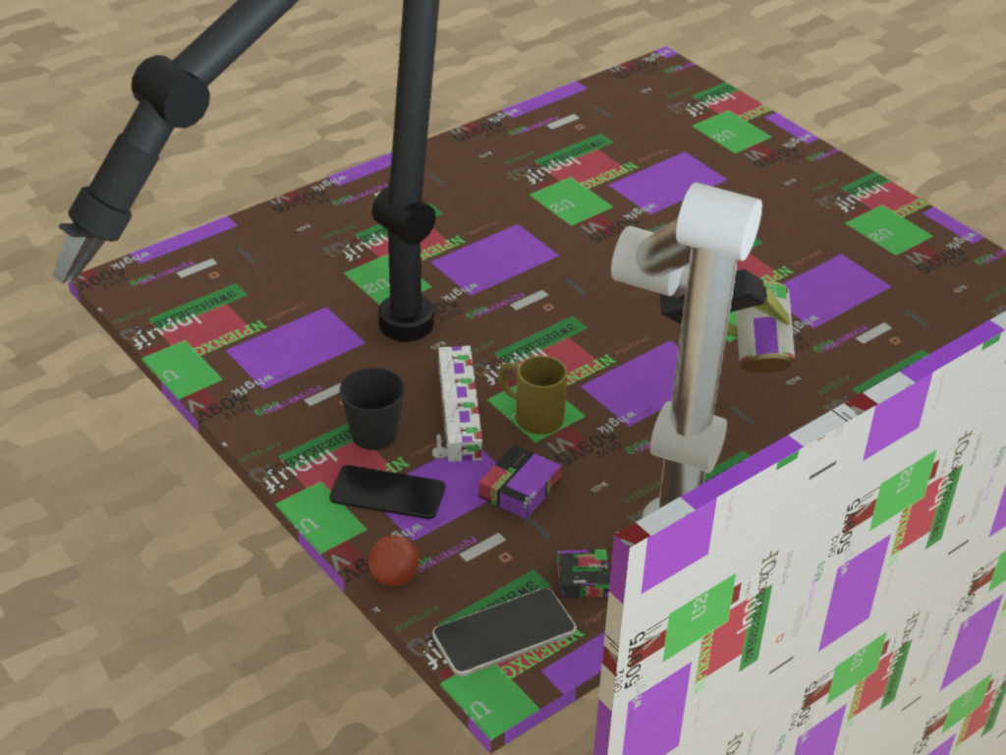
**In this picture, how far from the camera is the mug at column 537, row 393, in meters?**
2.12

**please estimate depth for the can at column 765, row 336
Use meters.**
2.13

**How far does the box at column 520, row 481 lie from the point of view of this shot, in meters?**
2.06

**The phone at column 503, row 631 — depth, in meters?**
1.90

